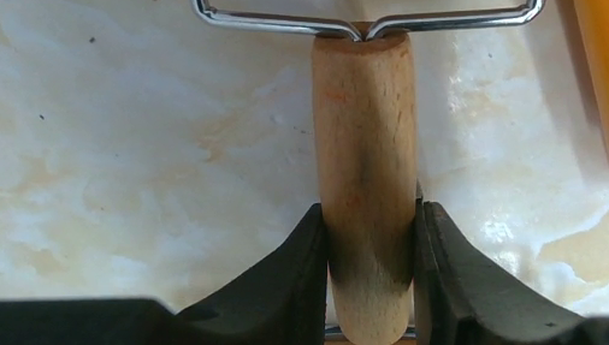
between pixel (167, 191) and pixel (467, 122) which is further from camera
pixel (167, 191)
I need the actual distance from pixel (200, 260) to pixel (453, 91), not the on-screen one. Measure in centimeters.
about 9.5 centimeters
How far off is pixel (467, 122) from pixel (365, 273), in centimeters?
about 4.8 centimeters
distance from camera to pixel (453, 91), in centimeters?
about 13.1 centimeters
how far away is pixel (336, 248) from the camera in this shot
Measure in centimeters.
about 13.1 centimeters
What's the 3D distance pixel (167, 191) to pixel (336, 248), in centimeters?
about 5.6 centimeters
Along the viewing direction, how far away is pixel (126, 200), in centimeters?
about 16.1 centimeters
